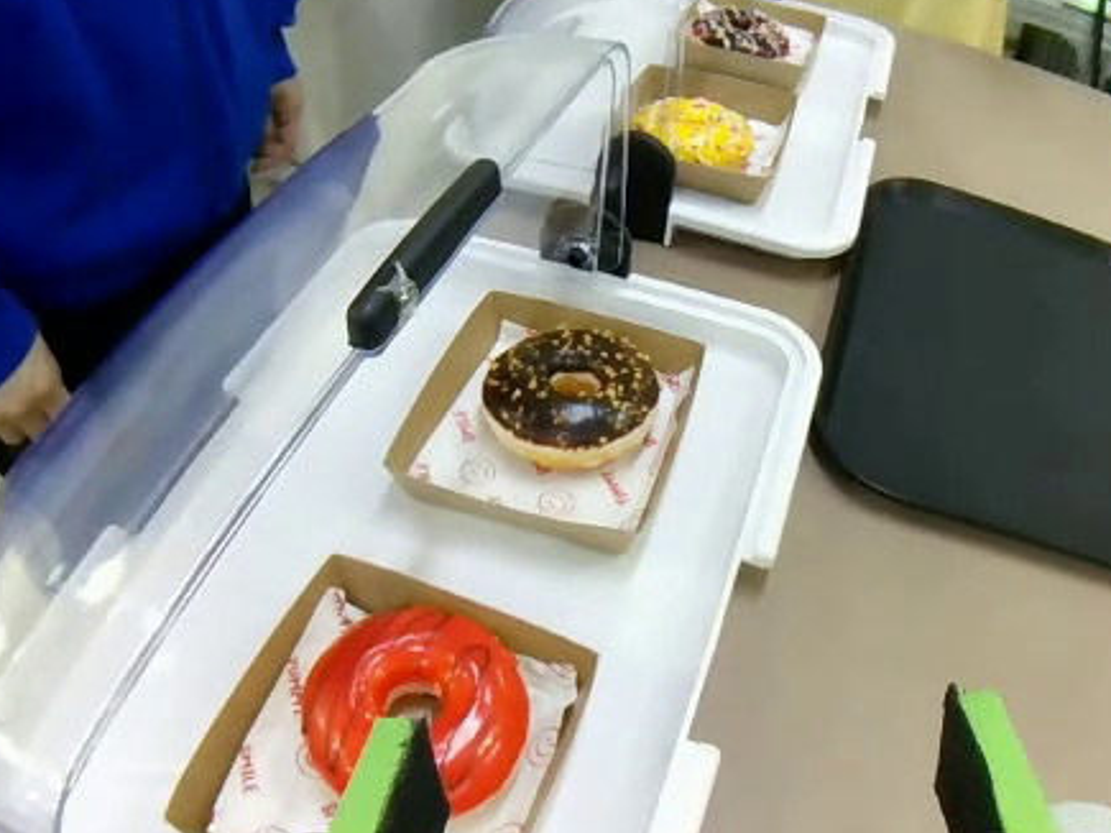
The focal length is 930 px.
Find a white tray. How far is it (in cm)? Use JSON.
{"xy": [808, 213], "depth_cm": 66.4}
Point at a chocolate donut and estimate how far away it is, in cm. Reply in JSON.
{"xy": [570, 399], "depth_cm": 47.6}
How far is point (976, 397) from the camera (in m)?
0.554
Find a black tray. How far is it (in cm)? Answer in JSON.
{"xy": [1007, 387], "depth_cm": 56.4}
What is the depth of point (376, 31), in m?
1.529
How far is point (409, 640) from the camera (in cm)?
36.6
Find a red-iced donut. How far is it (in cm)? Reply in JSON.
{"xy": [417, 650], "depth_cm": 36.4}
